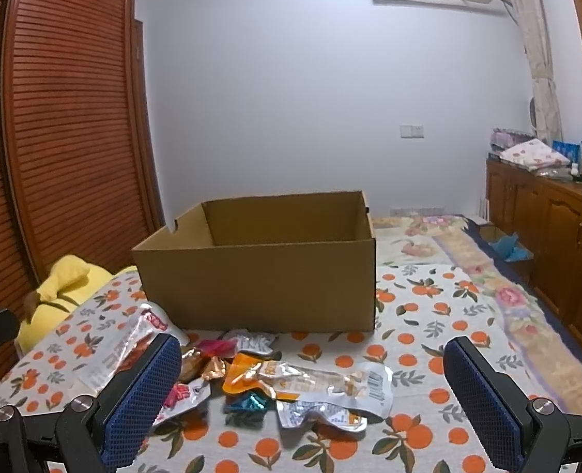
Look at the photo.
Please report the distance between the lens and the surface at <367, 39>. Report lengths in m. around 1.85m
What depth would a depth sensor at the camera report for the surface at <450, 47>? Report lengths in m. around 1.76m
How far from the camera would you say the surface at <74, 224> is? Report lengths in m. around 0.93m
Say how much deeper the surface at <200, 199> sits than the surface at <276, 72>. Report lengths in m. around 0.41m
Could you estimate how far the surface at <206, 192> is from the camera? Report lengths in m. around 2.40m
Give the 3D distance separating the surface at <276, 72> and the surface at <450, 47>. Report lengths in m. around 1.26m
